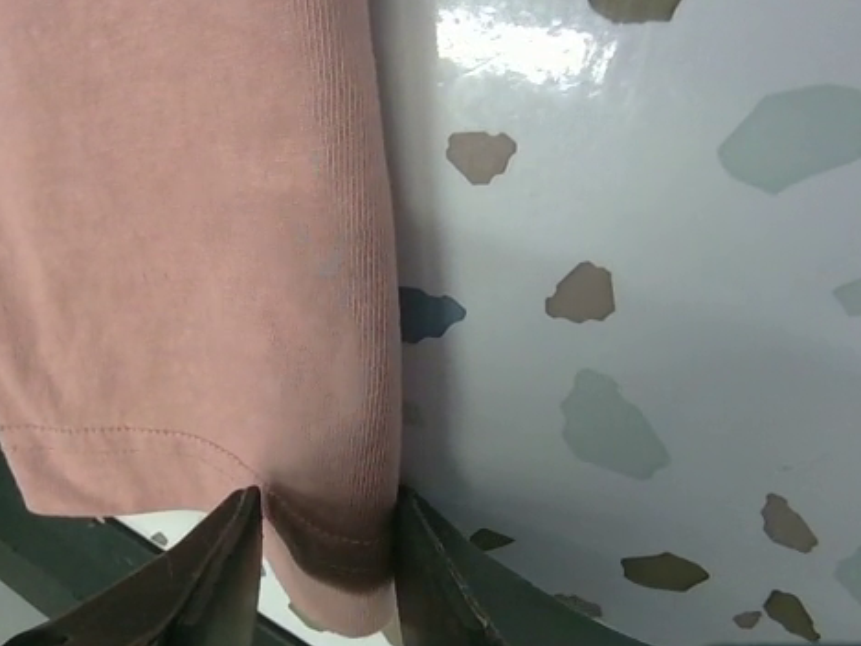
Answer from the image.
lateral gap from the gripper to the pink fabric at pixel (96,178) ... left 0.044 metres
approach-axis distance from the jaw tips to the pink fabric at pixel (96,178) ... 0.040 metres
